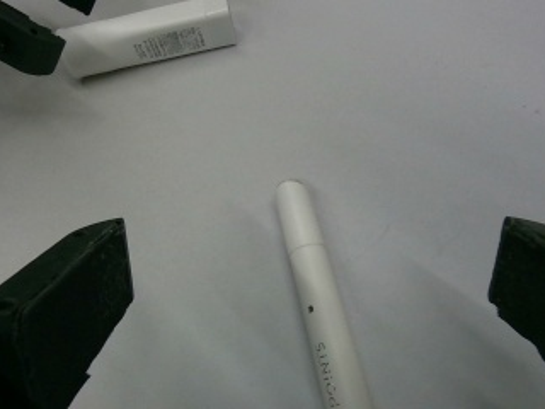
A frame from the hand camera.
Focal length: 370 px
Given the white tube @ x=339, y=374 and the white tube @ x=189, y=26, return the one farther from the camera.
Farther: the white tube @ x=189, y=26
